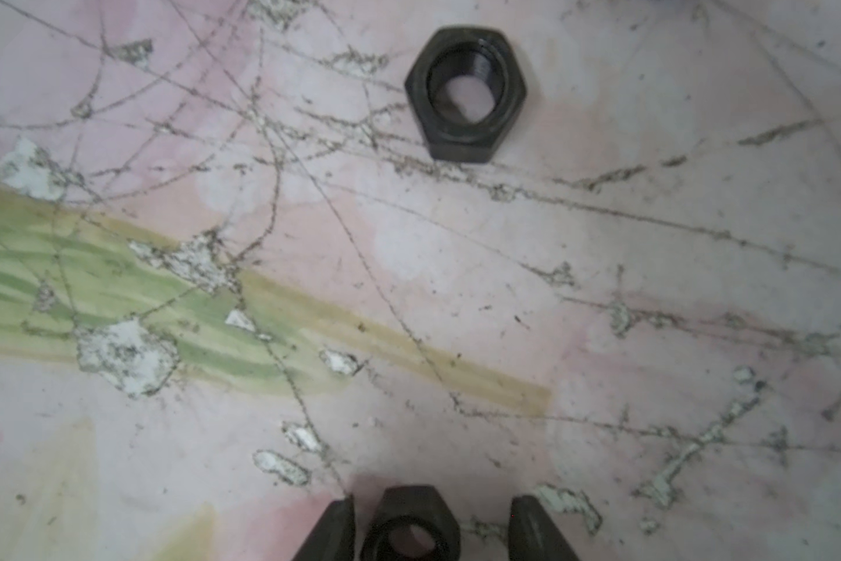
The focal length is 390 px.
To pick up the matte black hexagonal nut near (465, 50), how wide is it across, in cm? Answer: 2.3
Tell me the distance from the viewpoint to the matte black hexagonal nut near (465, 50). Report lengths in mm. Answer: 83
